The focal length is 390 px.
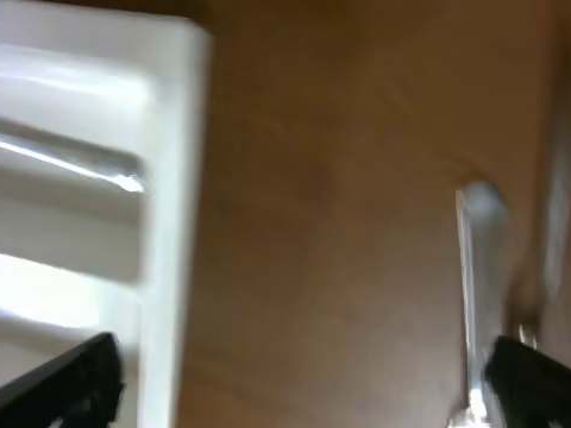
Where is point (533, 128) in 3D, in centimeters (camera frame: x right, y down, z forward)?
(11.6, -4.0, 17.3)

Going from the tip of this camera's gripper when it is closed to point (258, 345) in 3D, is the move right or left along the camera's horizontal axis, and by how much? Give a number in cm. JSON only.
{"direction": "left", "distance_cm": 2.0}

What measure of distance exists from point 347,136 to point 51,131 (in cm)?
17.2

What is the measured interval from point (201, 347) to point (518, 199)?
0.640ft

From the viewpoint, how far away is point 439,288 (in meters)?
0.198

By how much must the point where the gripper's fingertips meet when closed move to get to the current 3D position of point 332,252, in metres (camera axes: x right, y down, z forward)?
(0.021, -0.014, 0.113)

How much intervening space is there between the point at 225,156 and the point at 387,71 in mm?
93

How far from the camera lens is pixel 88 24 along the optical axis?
20.4 centimetres

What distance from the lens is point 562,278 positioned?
7.19 inches

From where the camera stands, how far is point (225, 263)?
0.223m

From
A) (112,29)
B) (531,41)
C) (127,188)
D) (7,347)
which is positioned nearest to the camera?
(531,41)

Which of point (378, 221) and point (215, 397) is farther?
point (215, 397)

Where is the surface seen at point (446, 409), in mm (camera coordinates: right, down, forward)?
(90, 109, 210)

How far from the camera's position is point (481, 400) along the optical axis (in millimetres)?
205

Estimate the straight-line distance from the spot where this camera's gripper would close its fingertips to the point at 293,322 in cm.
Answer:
12.9

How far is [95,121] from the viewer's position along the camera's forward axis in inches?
8.78

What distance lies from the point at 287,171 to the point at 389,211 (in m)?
0.057

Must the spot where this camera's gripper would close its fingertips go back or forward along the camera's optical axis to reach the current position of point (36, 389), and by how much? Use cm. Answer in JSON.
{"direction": "back", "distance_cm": 2.7}

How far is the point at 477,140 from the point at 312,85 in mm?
85

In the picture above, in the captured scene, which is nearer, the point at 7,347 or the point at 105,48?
the point at 105,48

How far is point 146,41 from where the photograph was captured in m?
0.198

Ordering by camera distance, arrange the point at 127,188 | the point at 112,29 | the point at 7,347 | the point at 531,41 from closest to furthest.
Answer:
1. the point at 531,41
2. the point at 112,29
3. the point at 127,188
4. the point at 7,347

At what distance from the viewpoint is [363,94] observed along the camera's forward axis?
0.187 m

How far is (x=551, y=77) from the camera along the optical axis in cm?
16.7

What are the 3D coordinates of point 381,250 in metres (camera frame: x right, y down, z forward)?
(0.051, 0.019, 0.201)

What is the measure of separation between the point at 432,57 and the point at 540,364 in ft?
0.483

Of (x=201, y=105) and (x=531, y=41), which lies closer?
(x=531, y=41)
